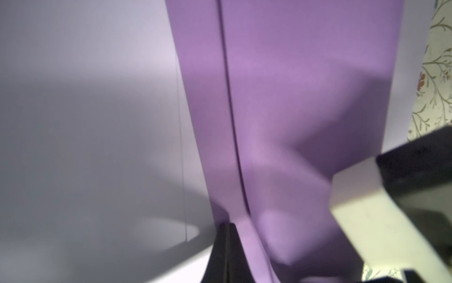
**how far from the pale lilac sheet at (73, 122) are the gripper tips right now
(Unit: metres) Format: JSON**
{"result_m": 0.09}

